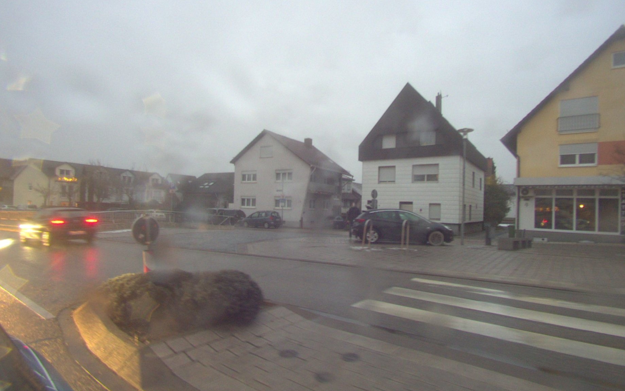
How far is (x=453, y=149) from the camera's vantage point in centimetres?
2705

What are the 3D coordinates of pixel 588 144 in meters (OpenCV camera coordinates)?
(17.18, -3.07, 21.25)

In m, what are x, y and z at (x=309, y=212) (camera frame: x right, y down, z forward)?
(-0.32, 1.78, 36.10)

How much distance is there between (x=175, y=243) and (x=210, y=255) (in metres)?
5.46

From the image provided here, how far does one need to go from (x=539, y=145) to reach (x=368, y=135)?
13321 mm

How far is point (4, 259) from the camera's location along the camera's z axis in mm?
9913

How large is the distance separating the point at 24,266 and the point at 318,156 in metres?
34.8

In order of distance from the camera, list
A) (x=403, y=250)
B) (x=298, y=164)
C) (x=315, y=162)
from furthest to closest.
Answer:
(x=315, y=162), (x=298, y=164), (x=403, y=250)

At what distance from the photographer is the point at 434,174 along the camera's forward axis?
28.2m

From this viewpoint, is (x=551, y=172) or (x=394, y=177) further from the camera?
(x=394, y=177)

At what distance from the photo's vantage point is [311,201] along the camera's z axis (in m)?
36.6

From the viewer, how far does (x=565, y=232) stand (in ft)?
71.3

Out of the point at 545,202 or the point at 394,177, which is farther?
the point at 394,177

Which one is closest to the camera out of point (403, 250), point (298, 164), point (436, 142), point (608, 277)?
point (608, 277)

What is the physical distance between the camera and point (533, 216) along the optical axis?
74.5ft

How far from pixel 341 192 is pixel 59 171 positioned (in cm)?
5063

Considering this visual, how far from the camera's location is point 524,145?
23.2m

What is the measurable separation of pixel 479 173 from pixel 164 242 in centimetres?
3513

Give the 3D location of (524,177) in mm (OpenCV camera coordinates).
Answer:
(14418, -1199, 23121)

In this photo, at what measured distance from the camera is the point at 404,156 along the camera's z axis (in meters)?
29.3

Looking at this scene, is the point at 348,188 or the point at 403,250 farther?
the point at 348,188

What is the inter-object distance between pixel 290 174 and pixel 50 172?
49.1m

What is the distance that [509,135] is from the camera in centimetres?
2347
